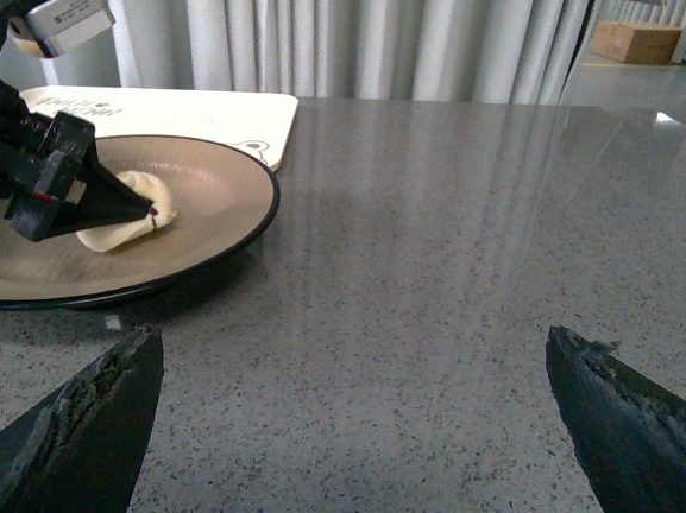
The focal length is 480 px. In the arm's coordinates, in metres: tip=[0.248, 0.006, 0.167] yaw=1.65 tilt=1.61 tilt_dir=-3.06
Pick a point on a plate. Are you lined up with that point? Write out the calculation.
Plate: at (216, 187)
Spot straight below the gripper: below the image
Error right in the image ≈ -0.076 m
Error up in the image ≈ 0.252 m
Image right, in the arm's axes = (cos(yaw), sin(yaw)) = (cos(1.65), sin(1.65)) = (-0.079, 0.997)
Image up, in the arm's axes = (-sin(yaw), cos(yaw)) = (-0.997, -0.079)
Move = error right × image right + error up × image up = -0.076 × (-0.079, 0.997) + 0.252 × (-0.997, -0.079) = (-0.245, -0.096) m
Goal = tip + move = (0.248, 0.006) + (-0.245, -0.096) = (0.003, -0.090) m
Length of the move = √((-0.245)² + (-0.096)²) = 0.263 m
Lined up (within 0.02 m)? 0.263 ≥ 0.02, so no
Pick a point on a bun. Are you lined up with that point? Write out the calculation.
Bun: at (108, 236)
Spot straight below the gripper: below the image
Error right in the image ≈ -0.136 m
Error up in the image ≈ 0.187 m
Image right, in the arm's axes = (cos(yaw), sin(yaw)) = (cos(1.65), sin(1.65)) = (-0.079, 0.997)
Image up, in the arm's axes = (-sin(yaw), cos(yaw)) = (-0.997, -0.079)
Move = error right × image right + error up × image up = -0.136 × (-0.079, 0.997) + 0.187 × (-0.997, -0.079) = (-0.176, -0.150) m
Goal = tip + move = (0.248, 0.006) + (-0.176, -0.150) = (0.072, -0.144) m
Length of the move = √((-0.176)² + (-0.150)²) = 0.231 m
Lined up (within 0.02 m)? 0.231 ≥ 0.02, so no
